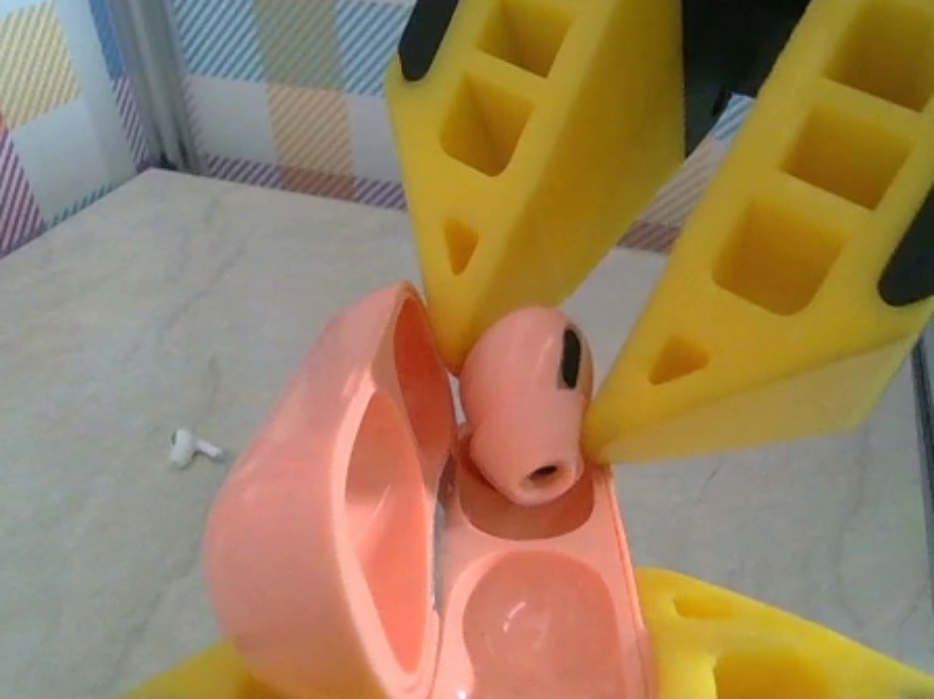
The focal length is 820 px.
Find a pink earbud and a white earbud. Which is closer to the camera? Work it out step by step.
Pink earbud: at (527, 377), depth ≈ 8.9 cm
White earbud: at (186, 446), depth ≈ 47.7 cm
Depths: 8.9 < 47.7
Closer to the camera: pink earbud
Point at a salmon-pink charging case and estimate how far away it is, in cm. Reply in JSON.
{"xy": [523, 685], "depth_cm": 7.1}
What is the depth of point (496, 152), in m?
0.11
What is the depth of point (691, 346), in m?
0.09
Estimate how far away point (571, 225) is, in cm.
10.9
